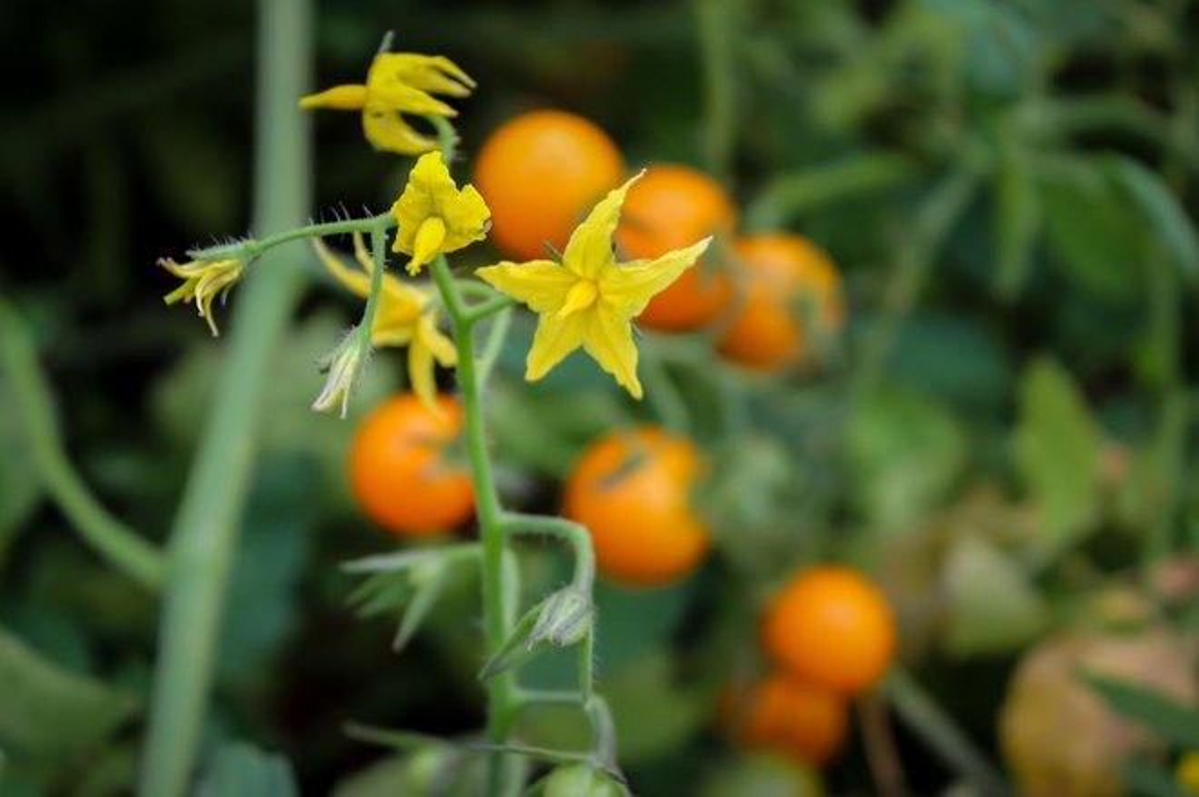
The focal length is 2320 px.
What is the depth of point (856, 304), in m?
0.412
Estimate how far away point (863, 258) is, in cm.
41.4
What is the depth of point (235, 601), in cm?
34.3
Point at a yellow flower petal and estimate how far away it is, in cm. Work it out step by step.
Pixel: (645, 278)
Edge pixels: (604, 300), (711, 240)
Size in the image = √((711 − 604)² + (300 − 240)²) = 123 px
Actual size ≈ 1.2 cm
Distance from the camera = focal length × actual size / size in the image = 2320 × 1.2 / 123 = 22.6 cm
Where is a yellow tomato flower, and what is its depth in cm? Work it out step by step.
Pixel: (591, 295)
Edge pixels: (525, 373), (709, 238)
Size in the image = √((709 − 525)² + (373 − 238)²) = 228 px
Actual size ≈ 2.3 cm
Distance from the camera = focal length × actual size / size in the image = 2320 × 2.3 / 228 = 23.4 cm
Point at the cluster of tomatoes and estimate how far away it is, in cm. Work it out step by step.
Pixel: (656, 460)
Edge pixels: (509, 122), (825, 759)
Size in the image = √((825 − 509)² + (759 − 122)²) = 711 px
Actual size ≈ 10.6 cm
Distance from the camera = focal length × actual size / size in the image = 2320 × 10.6 / 711 = 34.6 cm
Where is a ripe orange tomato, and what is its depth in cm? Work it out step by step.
Pixel: (678, 227)
Edge pixels: (667, 164), (691, 327)
Size in the image = √((691 − 667)² + (327 − 164)²) = 165 px
Actual size ≈ 2.5 cm
Distance from the camera = focal length × actual size / size in the image = 2320 × 2.5 / 165 = 35.2 cm
